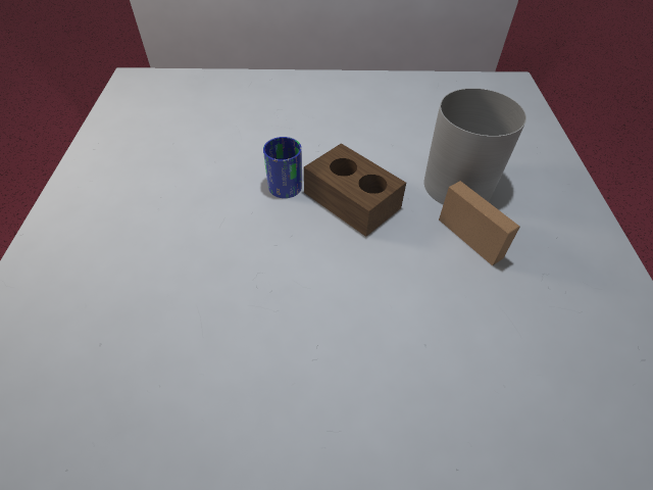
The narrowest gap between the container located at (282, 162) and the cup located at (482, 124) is 162 millimeters.
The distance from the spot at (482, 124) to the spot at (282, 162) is 265 millimeters.
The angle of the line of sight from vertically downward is 40°.
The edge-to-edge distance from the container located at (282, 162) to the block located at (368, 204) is 4 millimeters.
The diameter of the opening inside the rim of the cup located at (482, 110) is 95 millimeters.
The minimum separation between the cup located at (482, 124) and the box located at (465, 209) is 10 millimeters.
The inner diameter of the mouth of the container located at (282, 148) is 43 millimeters.
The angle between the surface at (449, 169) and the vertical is 2°.
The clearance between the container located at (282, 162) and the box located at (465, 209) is 181 millimeters.
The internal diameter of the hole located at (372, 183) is 35 millimeters.
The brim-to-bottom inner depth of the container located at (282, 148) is 59 millimeters.
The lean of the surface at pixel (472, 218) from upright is 0°.
